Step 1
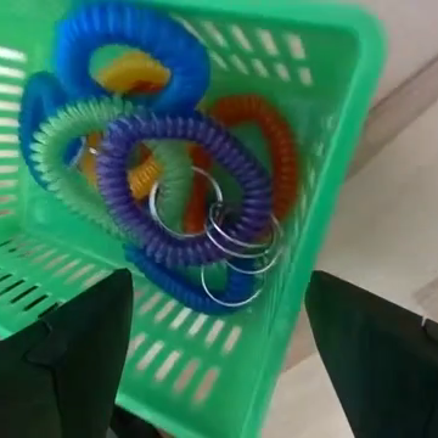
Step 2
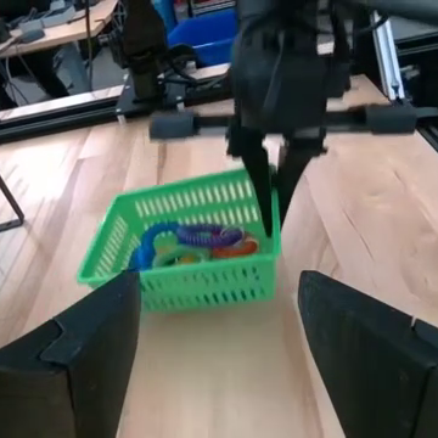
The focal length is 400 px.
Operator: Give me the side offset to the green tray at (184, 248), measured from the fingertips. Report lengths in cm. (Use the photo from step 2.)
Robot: 1.3 centimetres left
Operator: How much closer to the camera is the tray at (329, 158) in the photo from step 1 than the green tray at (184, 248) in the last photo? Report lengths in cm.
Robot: 25.6 centimetres
